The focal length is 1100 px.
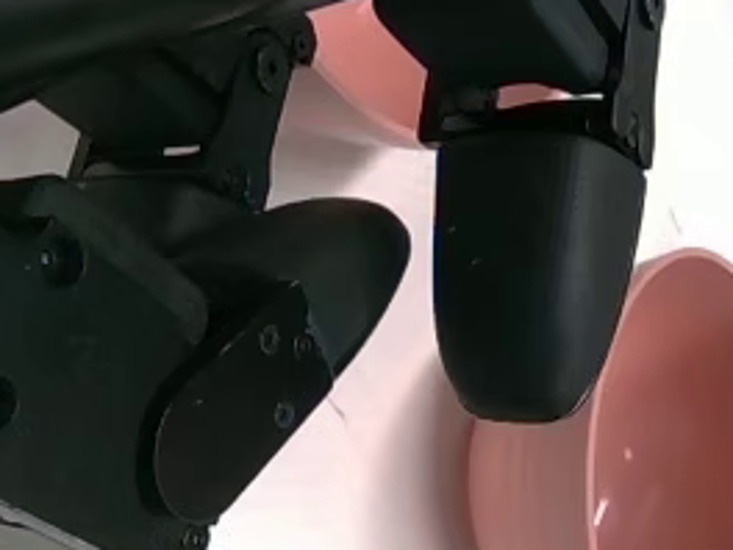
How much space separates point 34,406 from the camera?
0.089 m

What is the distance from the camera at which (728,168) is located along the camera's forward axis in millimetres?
431

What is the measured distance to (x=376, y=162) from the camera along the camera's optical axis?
0.888ft

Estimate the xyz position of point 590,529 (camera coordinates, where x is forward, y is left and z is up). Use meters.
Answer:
(0.231, -0.047, -0.053)

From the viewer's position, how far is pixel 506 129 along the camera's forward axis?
0.133 m

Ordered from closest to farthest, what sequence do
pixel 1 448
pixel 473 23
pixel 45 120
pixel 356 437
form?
pixel 1 448, pixel 473 23, pixel 45 120, pixel 356 437

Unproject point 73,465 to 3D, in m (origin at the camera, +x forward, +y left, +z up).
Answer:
(0.093, 0.023, -0.015)

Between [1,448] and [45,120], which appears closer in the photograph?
[1,448]

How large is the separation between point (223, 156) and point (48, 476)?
55mm

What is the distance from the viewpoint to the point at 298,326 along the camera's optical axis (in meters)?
0.117

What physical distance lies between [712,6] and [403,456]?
0.251m

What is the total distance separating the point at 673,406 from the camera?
0.322 metres

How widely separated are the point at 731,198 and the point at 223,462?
1.194ft

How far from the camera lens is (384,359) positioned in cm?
27.4

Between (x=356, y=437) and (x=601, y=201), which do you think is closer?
(x=601, y=201)

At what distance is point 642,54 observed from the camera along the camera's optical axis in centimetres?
13.3

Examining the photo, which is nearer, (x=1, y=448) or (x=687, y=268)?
(x=1, y=448)

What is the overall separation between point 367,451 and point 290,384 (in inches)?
6.06

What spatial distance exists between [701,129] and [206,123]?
31.7 centimetres

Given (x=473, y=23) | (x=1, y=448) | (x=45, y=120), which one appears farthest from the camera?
(x=45, y=120)

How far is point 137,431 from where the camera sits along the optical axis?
9.9cm

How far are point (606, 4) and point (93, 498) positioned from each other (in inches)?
2.91

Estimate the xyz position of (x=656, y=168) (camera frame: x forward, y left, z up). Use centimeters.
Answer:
(38.5, -10.4, 3.8)
